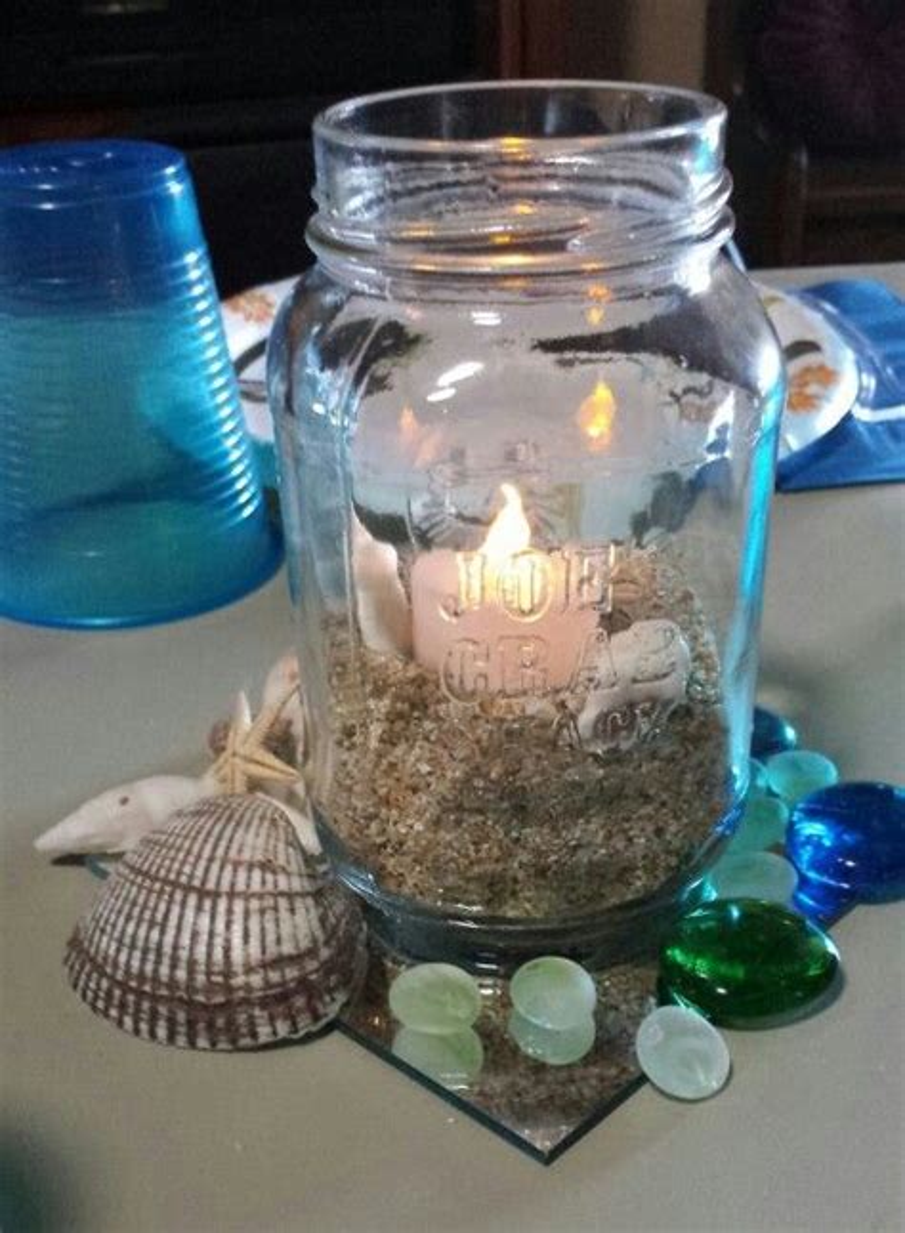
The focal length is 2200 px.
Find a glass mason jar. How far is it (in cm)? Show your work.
Location: (522, 510)
Edges: (522, 83), (522, 953)
Size in pixels = 953 - 83 = 870 px
Physical size: about 16.6 cm
Distance = focal length * physical size / size in pixels = 2200 * 16.6 / 870 = 42.0 cm
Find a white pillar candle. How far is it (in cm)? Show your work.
Location: (501, 613)
Edges: (463, 552), (547, 691)
Size in pixels = sqrt((547 - 463)^2 + (691 - 552)^2) = 162 px
Physical size: about 3.0 cm
Distance = focal length * physical size / size in pixels = 2200 * 3.0 / 162 = 40.7 cm
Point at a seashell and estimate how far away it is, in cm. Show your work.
Location: (218, 934)
Edges: (65, 961), (356, 907)
Size in pixels = sqrt((356 - 65)^2 + (961 - 907)^2) = 296 px
Physical size: about 5.4 cm
Distance = focal length * physical size / size in pixels = 2200 * 5.4 / 296 = 40.1 cm
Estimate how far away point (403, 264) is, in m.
0.395
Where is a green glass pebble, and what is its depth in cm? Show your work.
Location: (745, 962)
Edges: (661, 962), (837, 962)
Size in pixels = 837 - 661 = 176 px
Physical size: about 3.3 cm
Distance = focal length * physical size / size in pixels = 2200 * 3.3 / 176 = 41.2 cm
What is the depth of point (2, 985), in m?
0.425
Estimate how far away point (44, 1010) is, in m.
0.418
